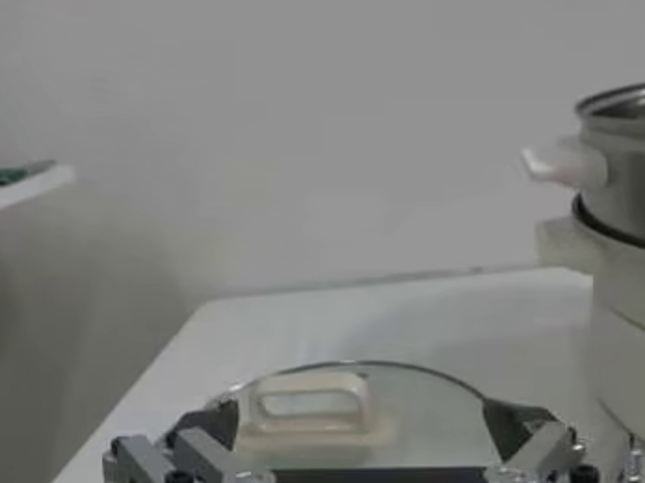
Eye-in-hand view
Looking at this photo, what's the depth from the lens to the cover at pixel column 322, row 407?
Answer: Looks like 426 mm.
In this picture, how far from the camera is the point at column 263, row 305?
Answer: It's about 763 mm away.
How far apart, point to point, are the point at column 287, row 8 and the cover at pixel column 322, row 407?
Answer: roughly 473 mm
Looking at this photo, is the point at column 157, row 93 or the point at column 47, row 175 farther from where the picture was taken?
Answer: The point at column 157, row 93 is further away.
